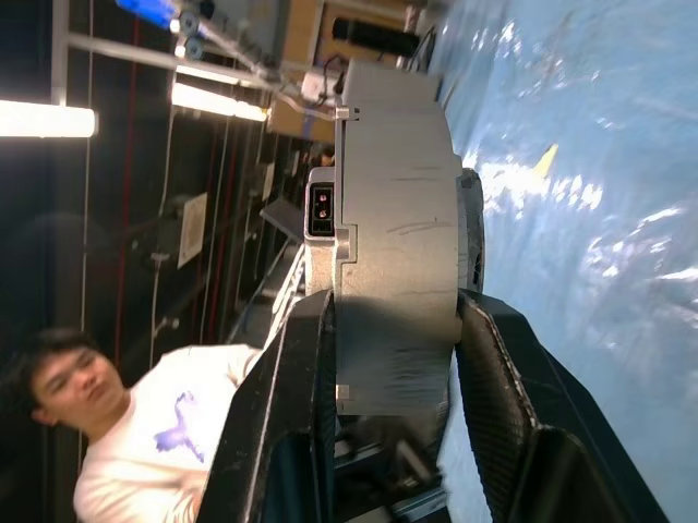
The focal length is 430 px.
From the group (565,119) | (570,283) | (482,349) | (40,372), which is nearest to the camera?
(482,349)

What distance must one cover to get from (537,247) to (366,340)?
0.241m

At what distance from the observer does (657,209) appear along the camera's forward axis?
19.2 cm

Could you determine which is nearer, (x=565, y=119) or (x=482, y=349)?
(x=482, y=349)

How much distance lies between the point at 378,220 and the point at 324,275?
2.2 cm

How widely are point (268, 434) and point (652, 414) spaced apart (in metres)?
0.177

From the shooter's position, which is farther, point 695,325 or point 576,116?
point 576,116

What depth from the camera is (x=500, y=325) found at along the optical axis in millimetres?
75

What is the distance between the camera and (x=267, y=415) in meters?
0.063

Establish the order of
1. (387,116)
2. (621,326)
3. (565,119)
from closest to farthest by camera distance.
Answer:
(387,116) < (621,326) < (565,119)

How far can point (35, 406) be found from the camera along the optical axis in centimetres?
94.1

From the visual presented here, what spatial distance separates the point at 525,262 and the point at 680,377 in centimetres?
15.2

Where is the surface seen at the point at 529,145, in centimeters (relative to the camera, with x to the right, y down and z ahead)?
(14.8, -9.3, 34.1)

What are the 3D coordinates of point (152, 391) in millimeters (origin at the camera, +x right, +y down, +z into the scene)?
(-474, 321, 1055)

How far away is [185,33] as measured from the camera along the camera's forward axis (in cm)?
60.6

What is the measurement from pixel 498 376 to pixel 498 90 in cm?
44.1

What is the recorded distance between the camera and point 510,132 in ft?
1.259

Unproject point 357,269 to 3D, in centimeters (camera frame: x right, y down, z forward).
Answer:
(0.3, 0.2, 8.9)

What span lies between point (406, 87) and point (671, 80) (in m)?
0.183

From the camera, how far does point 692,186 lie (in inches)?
6.95

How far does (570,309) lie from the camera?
24.0 cm

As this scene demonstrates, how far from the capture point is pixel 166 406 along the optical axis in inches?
40.46

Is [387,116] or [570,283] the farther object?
[570,283]
